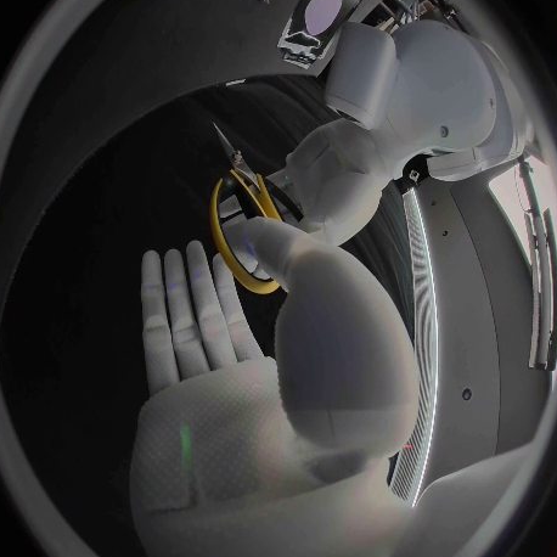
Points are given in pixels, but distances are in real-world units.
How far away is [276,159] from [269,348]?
59.5 cm

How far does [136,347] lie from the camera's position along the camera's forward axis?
28.0cm

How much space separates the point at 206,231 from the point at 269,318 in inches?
10.63

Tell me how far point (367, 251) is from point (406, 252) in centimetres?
99.6

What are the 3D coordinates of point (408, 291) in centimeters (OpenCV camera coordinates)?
(122.2, 9.0, 126.4)

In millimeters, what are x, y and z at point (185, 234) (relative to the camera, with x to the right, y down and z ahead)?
(-250, -98, 392)

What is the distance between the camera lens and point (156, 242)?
34.7cm

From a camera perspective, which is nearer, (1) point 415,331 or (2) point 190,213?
(2) point 190,213

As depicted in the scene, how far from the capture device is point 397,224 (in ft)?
4.736

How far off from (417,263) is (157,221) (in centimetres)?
215.9

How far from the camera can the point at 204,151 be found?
1.550 feet

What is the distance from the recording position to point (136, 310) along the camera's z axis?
0.294 m

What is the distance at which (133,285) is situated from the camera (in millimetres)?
299

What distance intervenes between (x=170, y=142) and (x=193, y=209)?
0.248m

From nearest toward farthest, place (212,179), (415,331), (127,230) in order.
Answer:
(127,230) < (212,179) < (415,331)

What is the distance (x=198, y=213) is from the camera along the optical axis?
1.387 feet

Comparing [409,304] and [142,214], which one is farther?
[409,304]

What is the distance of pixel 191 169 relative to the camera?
0.435 metres

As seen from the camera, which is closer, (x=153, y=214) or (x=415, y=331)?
(x=153, y=214)

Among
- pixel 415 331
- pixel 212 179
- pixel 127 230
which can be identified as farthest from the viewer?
pixel 415 331

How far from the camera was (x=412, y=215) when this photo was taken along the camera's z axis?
172.0cm

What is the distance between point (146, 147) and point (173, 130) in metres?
0.114

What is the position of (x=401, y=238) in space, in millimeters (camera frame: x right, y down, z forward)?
(1316, -341, 1444)
